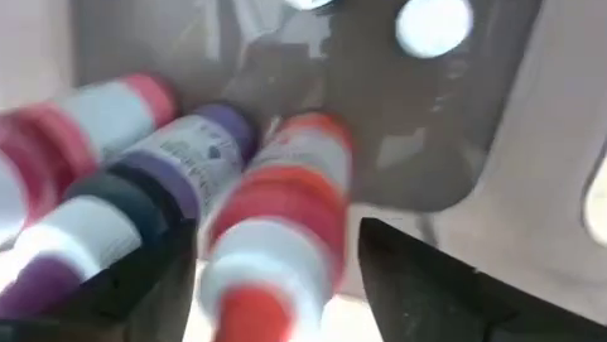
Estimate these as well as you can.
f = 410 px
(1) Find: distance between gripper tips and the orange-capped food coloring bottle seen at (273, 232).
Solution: roughly 0.025 meters
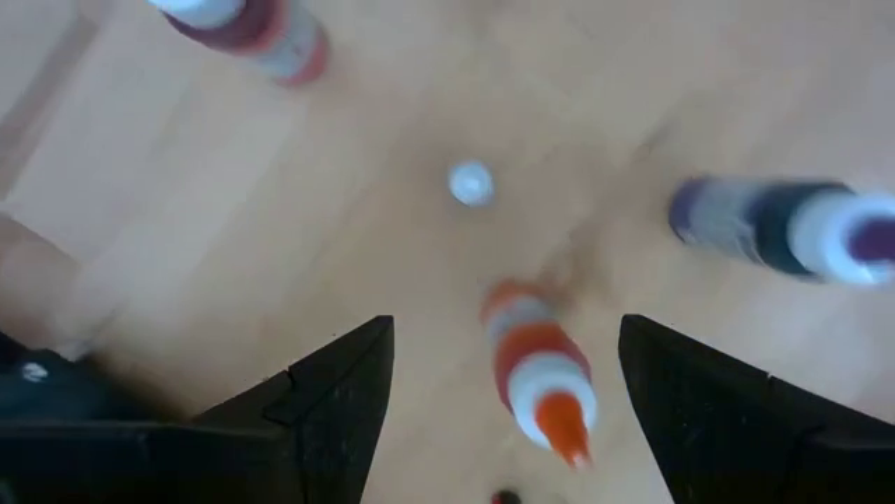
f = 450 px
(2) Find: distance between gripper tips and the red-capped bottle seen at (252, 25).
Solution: roughly 0.124 meters
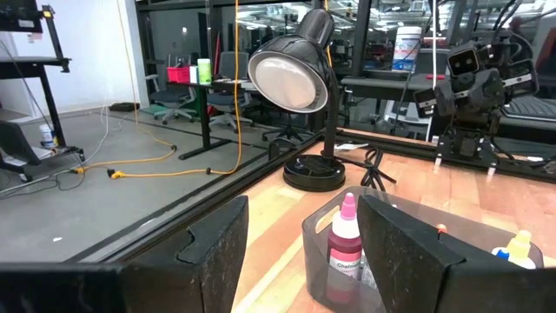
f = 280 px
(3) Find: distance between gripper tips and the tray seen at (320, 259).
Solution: roughly 0.169 meters
